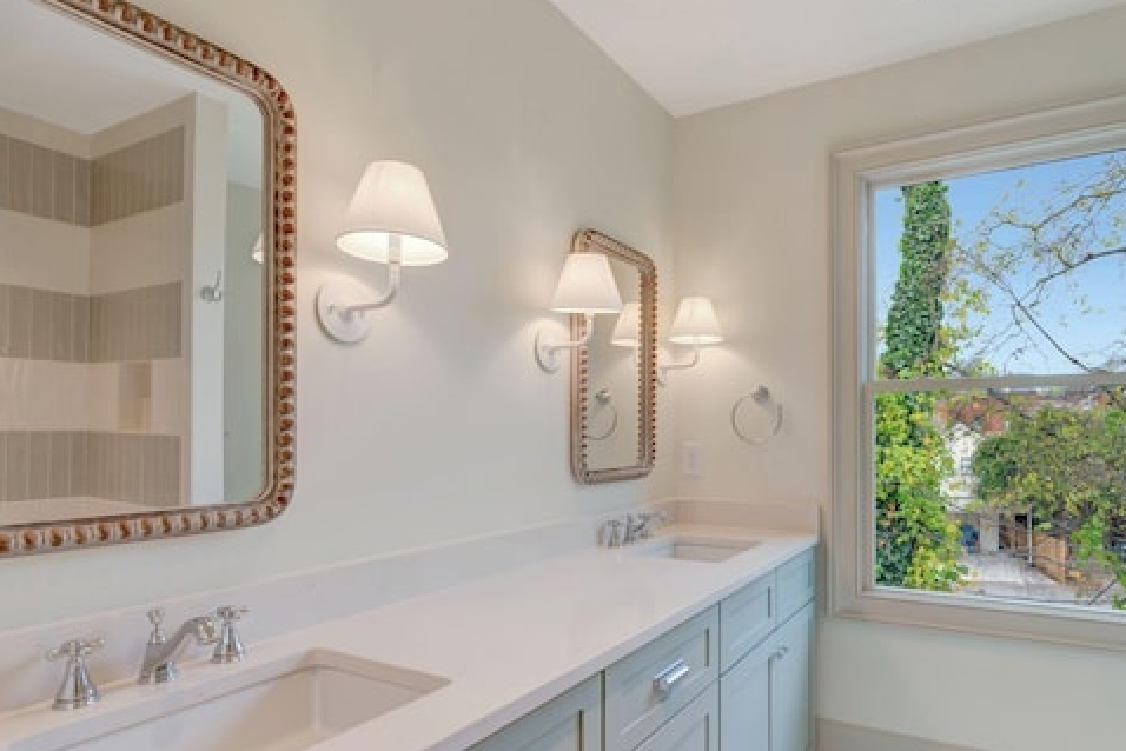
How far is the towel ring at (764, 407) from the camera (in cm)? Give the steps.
Edges: (734, 434), (781, 403)
Actual span ≈ 20.8 cm
Span in the image = sqrt((781 - 734)^2 + (434 - 403)^2) = 56 px
Focal length ≈ 710 px
Distance = focal length * actual span / span in the image = 710 * 20.8 / 56 = 263.7 cm
